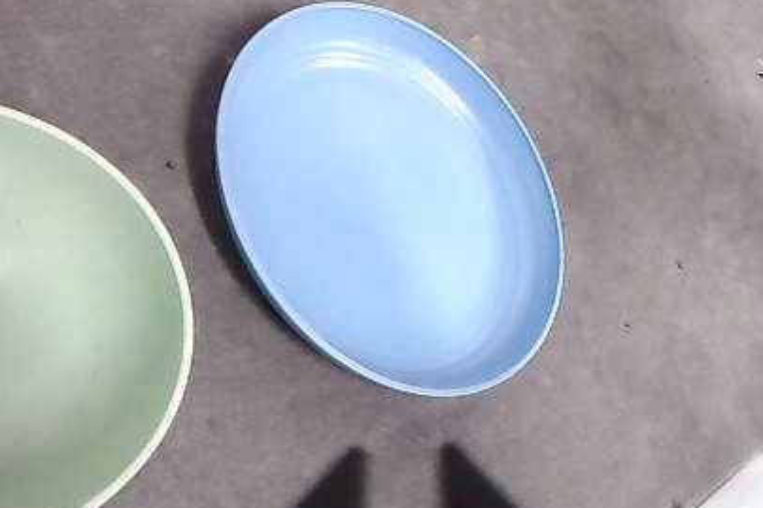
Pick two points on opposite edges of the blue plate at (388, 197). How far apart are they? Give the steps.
Real size ≈ 19.5 cm
Edges: (294, 12), (482, 388)
Size in pixels = sqrt((482 - 294)^2 + (388 - 12)^2) = 420 px
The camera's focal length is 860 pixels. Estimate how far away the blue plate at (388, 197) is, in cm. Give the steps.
Distance from the camera = focal length * real size / size in pixels = 860 * 19.5 / 420 = 39.9 cm
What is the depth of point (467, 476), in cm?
10.8
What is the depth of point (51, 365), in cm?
29.9
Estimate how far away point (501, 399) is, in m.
0.430
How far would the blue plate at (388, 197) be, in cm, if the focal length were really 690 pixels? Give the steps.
Distance from the camera = focal length * real size / size in pixels = 690 * 19.5 / 420 = 32.0 cm
